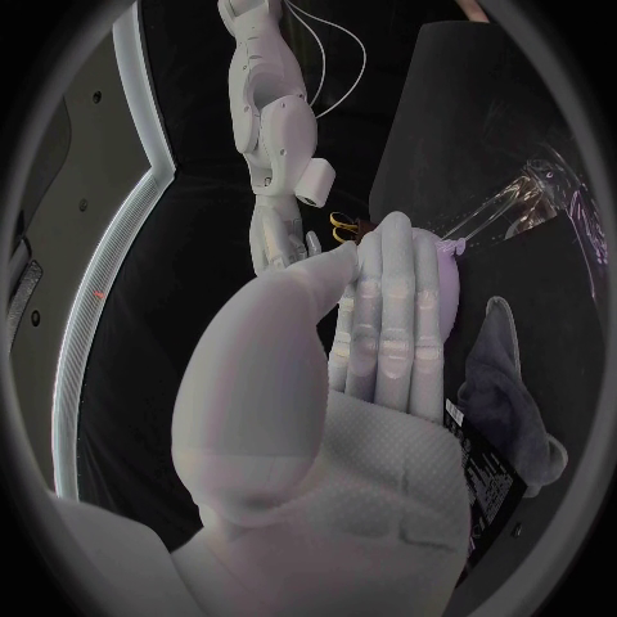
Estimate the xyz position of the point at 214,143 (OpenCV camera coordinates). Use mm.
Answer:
(-730, -1014, 986)

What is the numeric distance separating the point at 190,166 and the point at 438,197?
177.1cm

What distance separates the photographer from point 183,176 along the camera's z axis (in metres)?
1.16

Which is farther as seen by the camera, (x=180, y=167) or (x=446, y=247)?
(x=180, y=167)

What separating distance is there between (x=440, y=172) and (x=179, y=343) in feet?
3.51

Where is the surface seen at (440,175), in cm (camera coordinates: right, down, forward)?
(23.7, -19.6, 23.0)

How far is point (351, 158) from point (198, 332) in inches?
49.30

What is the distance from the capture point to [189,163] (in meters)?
1.11

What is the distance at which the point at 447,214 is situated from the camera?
0.714 ft

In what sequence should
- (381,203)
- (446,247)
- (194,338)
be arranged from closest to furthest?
(446,247)
(381,203)
(194,338)

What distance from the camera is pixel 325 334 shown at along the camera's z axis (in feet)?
2.29

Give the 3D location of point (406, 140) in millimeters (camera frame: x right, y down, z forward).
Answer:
(264, -369, 349)

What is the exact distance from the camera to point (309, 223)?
956 millimetres

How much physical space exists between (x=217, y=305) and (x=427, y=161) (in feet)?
2.95

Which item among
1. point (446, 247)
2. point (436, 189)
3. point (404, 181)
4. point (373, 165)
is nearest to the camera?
point (446, 247)

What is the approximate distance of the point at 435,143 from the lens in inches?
9.23

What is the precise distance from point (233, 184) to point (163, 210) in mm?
628

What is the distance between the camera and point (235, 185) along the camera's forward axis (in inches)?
42.48

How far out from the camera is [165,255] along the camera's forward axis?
0.90 m

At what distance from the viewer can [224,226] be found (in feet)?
3.14

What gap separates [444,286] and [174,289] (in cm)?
112.9

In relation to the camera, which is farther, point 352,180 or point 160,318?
point 352,180

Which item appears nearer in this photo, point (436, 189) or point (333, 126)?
point (436, 189)
